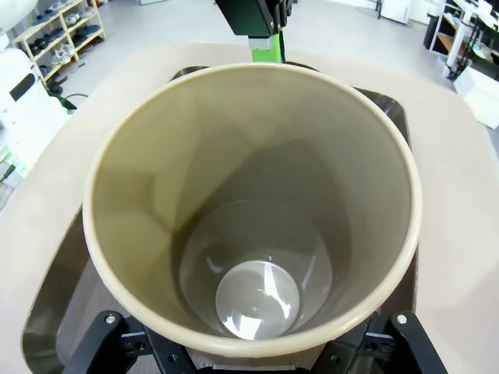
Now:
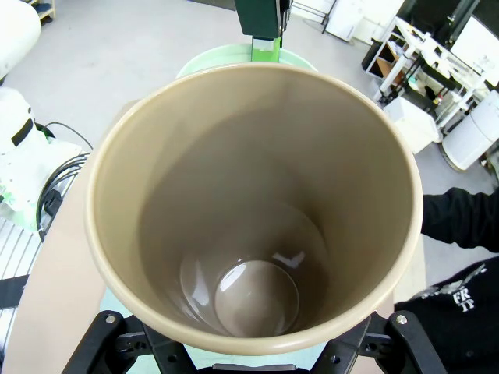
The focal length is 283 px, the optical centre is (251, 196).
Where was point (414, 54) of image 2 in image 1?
[472, 19]
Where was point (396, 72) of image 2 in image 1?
[458, 44]
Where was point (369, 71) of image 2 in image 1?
[433, 49]
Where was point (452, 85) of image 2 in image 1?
out of view
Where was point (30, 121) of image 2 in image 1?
[31, 75]
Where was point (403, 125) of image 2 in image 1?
[477, 96]
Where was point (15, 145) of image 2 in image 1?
[15, 100]
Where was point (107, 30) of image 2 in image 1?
[159, 41]
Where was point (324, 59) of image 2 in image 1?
[385, 42]
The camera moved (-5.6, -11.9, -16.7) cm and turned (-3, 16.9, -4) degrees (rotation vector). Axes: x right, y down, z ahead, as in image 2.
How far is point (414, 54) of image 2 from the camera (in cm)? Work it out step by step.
In image 1: (472, 19)
Lens distortion: too large to triangulate
Depth by eye ≈ 190.6 cm
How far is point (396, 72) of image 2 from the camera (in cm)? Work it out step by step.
In image 1: (458, 44)
Lens distortion: too large to triangulate
Depth by eye ≈ 208.7 cm
